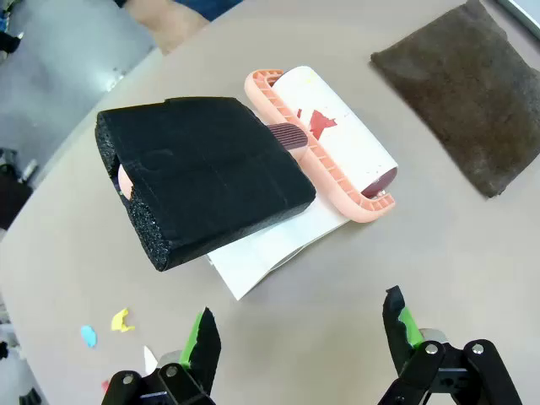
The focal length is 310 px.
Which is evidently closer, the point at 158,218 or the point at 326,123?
the point at 158,218

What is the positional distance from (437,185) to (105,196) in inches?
12.37

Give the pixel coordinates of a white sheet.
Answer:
(262, 254)

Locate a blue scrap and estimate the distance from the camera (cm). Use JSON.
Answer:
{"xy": [89, 337], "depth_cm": 26.6}

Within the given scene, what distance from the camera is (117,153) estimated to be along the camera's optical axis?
11.4cm

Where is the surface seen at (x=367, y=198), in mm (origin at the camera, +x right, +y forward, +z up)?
(61, 187, 5)

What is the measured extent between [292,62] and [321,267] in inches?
7.47

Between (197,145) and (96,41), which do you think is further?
(96,41)

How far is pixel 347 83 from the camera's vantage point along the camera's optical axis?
0.847ft

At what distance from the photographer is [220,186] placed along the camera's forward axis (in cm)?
12.5

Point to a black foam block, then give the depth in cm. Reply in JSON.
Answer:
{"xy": [203, 173], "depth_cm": 12.5}

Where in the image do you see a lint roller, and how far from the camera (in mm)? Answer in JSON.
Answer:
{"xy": [337, 139], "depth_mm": 194}

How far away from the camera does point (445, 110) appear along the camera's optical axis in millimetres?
230

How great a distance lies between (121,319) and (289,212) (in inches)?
8.68

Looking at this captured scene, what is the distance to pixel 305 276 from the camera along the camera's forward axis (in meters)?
0.24

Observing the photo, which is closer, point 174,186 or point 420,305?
point 174,186

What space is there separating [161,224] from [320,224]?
0.323 feet

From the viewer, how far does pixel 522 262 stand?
0.20 meters

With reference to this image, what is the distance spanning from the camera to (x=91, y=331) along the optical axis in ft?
0.87

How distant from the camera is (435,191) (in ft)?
0.75

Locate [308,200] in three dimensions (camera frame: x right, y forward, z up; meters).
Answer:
(0.019, 0.150, 0.003)
